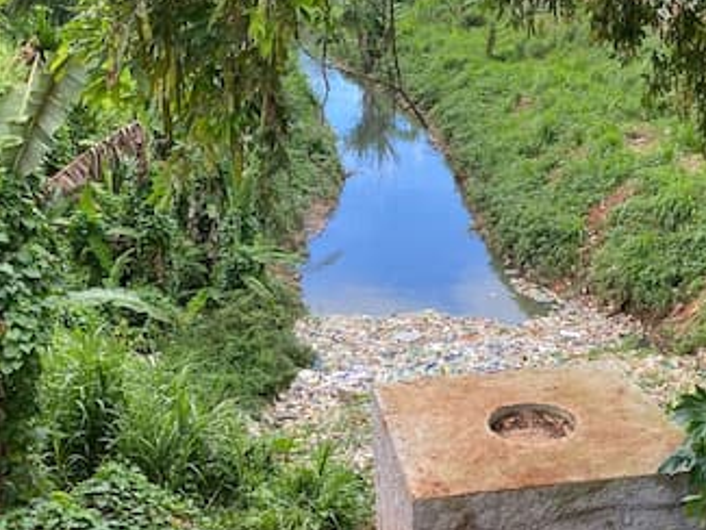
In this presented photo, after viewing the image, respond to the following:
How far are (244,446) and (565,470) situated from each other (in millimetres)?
4856

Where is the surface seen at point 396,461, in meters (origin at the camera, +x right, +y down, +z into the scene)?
(0.14, 0.63, 3.92)

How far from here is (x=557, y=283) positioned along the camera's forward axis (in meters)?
13.2

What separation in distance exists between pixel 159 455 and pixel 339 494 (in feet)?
3.77

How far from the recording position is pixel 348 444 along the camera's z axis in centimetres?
926

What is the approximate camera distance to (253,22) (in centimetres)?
240

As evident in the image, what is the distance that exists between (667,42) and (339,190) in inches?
497

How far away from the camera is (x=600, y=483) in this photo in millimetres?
3636

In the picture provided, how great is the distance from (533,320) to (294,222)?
13.7ft

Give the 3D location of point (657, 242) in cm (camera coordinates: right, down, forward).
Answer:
(296, -23, 1183)

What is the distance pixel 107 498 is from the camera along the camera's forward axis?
6.67 metres

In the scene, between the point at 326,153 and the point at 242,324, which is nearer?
the point at 242,324

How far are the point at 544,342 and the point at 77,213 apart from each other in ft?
14.1

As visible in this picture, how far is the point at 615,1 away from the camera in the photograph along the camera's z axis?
4.62 metres

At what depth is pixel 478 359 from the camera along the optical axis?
10967mm

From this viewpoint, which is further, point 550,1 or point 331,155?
point 331,155

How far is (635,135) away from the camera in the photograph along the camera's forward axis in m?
14.7

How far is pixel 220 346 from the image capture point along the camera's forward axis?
10.6 metres

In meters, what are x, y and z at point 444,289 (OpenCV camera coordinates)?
(1.02, 0.28, 13.77)

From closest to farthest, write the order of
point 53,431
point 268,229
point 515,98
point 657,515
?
point 657,515
point 53,431
point 268,229
point 515,98

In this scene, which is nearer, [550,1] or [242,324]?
[550,1]

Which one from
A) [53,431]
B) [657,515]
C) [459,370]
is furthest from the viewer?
[459,370]

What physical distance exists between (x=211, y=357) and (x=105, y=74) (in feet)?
25.4
